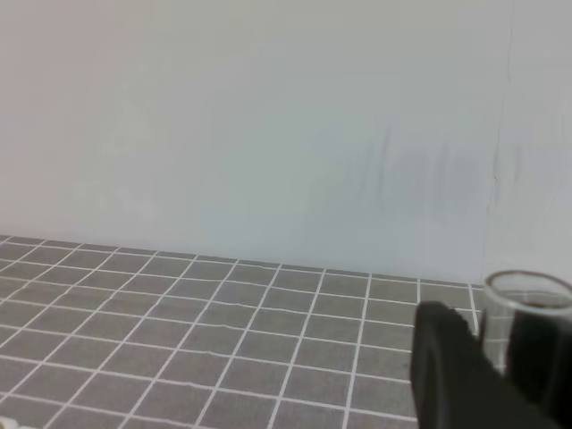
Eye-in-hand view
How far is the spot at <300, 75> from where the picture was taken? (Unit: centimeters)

In this image, the depth of the spot at <300, 75> is roughly 51.6 centimeters.

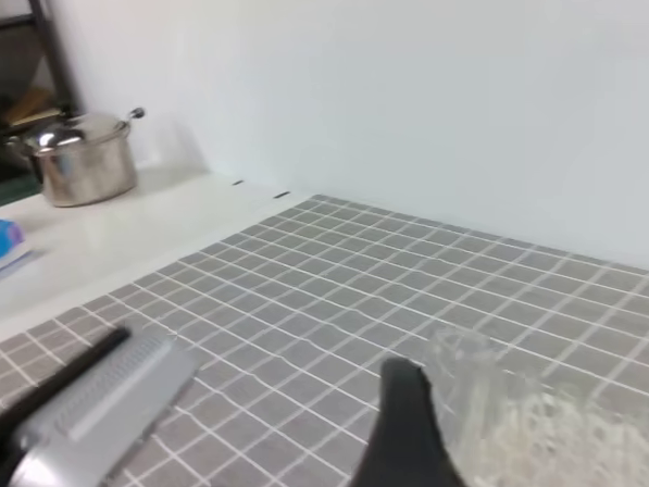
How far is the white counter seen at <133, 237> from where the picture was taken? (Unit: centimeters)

In this image, the depth of the white counter seen at <133, 237> is roughly 109.5 centimeters.

